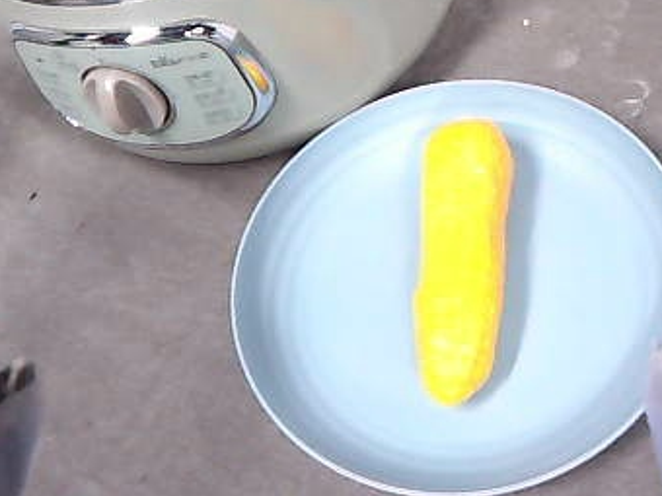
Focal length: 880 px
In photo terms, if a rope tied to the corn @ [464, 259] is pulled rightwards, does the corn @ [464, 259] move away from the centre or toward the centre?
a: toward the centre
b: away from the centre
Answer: b
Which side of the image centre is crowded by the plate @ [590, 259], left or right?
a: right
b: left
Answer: a
